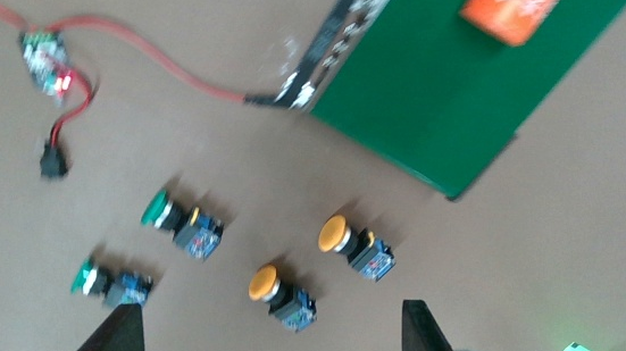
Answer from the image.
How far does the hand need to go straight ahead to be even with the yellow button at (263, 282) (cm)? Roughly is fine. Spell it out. thirty centimetres
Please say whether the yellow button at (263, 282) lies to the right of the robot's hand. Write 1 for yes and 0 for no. 0
